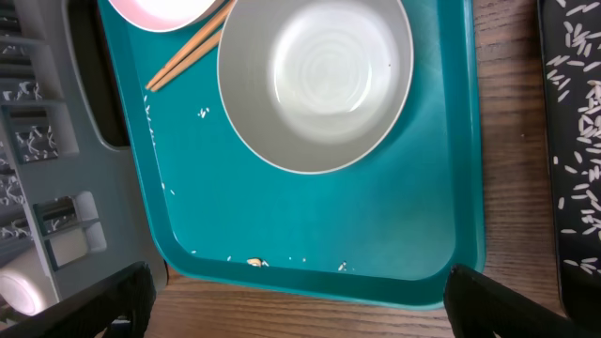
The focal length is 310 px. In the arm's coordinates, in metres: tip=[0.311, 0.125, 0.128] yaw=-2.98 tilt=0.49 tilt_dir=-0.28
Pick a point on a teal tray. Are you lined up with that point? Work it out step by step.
Teal tray: at (385, 216)
Where the gripper would land: (381, 179)
Error right in the image ~ 0.005 m
Error up in the image ~ -0.027 m
Image right, in the arm's axes = (cos(yaw), sin(yaw)) = (cos(-2.98), sin(-2.98)) = (-0.987, -0.161)
Image up, in the arm's axes = (-sin(yaw), cos(yaw)) = (0.161, -0.987)
Move = error right * image right + error up * image up = 0.005 * (-0.987, -0.161) + (-0.027) * (0.161, -0.987) = (-0.009, 0.026) m
Target = tip + move = (0.311, 0.125) + (-0.009, 0.026) = (0.302, 0.151) m
Length of the move = sqrt((-0.009)**2 + 0.026**2) = 0.028 m
Lined up (within 0.02 m)? 0.028 >= 0.02, so no
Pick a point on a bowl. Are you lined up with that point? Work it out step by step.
Bowl: at (315, 56)
Where the gripper would land: (381, 179)
Error right in the image ~ -0.050 m
Error up in the image ~ 0.082 m
Image right, in the arm's axes = (cos(yaw), sin(yaw)) = (cos(-2.98), sin(-2.98)) = (-0.987, -0.161)
Image up, in the arm's axes = (-sin(yaw), cos(yaw)) = (0.161, -0.987)
Move = error right * image right + error up * image up = -0.050 * (-0.987, -0.161) + 0.082 * (0.161, -0.987) = (0.063, -0.073) m
Target = tip + move = (0.311, 0.125) + (0.063, -0.073) = (0.374, 0.052) m
Length of the move = sqrt(0.063**2 + (-0.073)**2) = 0.096 m
Lined up (within 0.02 m)? 0.096 >= 0.02, so no
